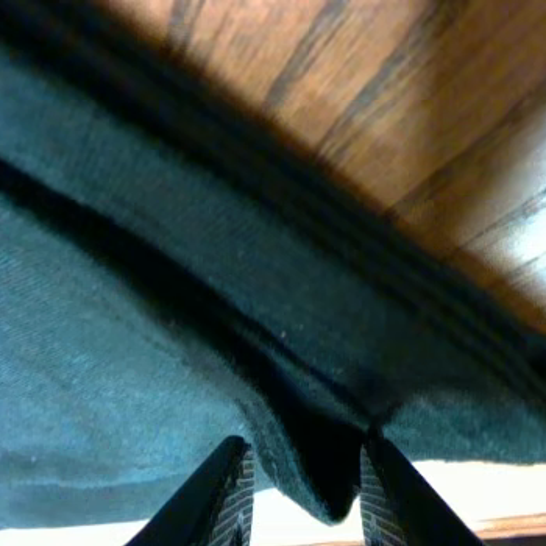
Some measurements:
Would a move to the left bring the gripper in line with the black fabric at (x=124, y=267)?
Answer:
Yes
